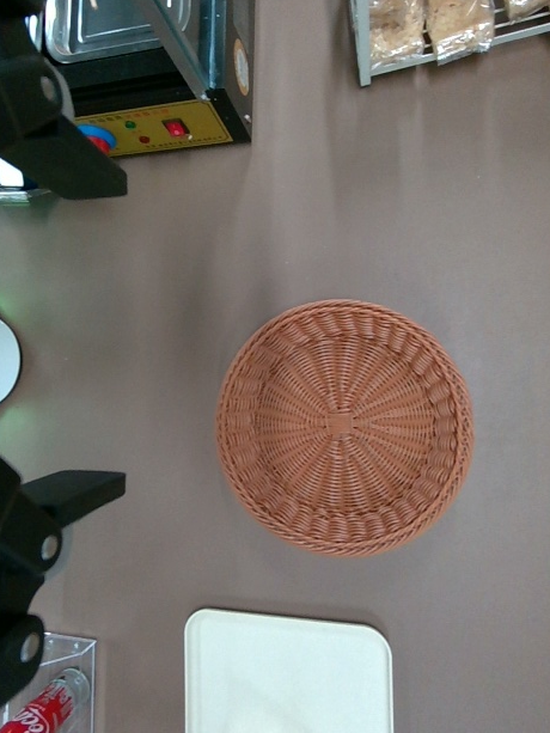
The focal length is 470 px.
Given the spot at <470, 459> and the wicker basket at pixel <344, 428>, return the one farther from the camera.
My answer is the wicker basket at pixel <344, 428>.
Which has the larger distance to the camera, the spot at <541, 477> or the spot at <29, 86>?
The spot at <541, 477> is deeper.
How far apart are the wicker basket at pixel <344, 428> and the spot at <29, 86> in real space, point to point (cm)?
Close to 50.9 cm.
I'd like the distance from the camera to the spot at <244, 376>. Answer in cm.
About 57.9 cm.
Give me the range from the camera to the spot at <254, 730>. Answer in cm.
The depth is 58.3 cm.
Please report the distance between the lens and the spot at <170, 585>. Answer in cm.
Close to 62.3 cm.
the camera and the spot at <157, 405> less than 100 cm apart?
yep
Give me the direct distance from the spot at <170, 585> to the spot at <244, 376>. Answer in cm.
Estimated: 30.8 cm.
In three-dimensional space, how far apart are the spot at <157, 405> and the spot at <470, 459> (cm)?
Just about 40.4 cm.
